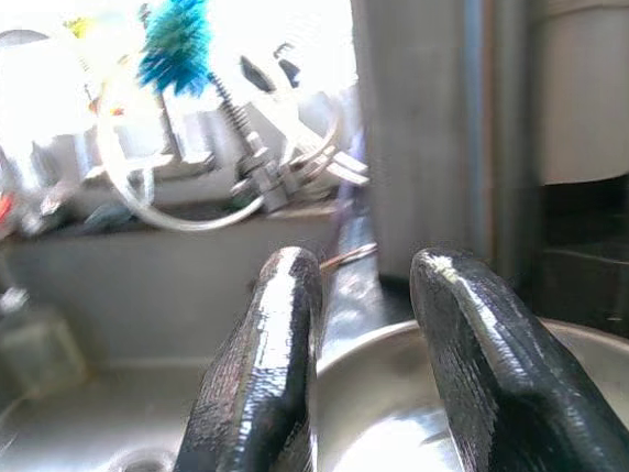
A string stretched from the point at (605, 106) to the point at (268, 46) would measure 0.379 m.
Of the point at (45, 7) and the point at (295, 166), the more remote from the camera is the point at (45, 7).
Relative to the point at (605, 106), the point at (268, 46) is further back by 0.186 m.
